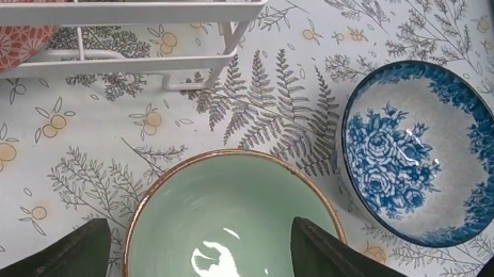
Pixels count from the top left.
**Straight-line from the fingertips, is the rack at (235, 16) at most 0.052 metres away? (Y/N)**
N.

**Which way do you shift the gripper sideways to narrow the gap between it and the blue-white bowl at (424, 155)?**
Right.

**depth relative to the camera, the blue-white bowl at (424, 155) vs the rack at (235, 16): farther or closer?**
Farther.

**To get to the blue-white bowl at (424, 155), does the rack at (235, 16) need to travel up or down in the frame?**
Down.

